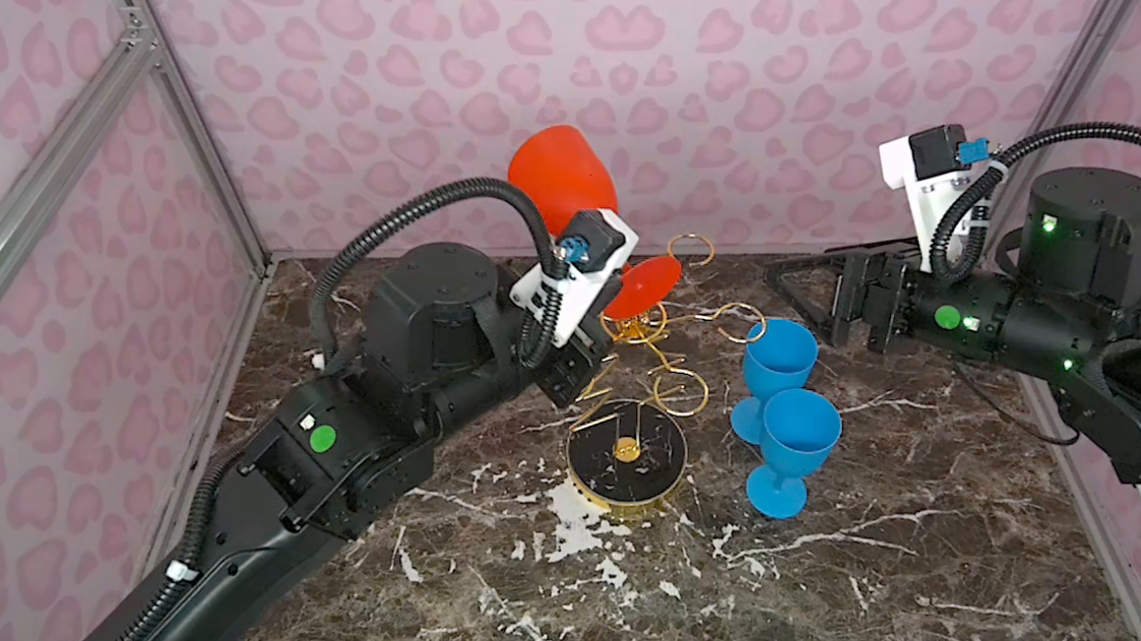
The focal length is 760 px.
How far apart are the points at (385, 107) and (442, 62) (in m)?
0.108
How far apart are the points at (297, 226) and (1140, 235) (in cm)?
112.9
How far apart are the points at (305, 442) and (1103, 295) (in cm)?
44.1
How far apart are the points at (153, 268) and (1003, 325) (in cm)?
98.2
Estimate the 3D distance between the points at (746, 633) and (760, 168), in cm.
66.0
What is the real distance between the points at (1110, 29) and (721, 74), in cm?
47.4
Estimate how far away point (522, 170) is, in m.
0.685
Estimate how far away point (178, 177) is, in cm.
105.4
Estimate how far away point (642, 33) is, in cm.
98.7
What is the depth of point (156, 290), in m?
1.009
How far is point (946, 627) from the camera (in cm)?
85.8
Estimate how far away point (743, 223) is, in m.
1.239
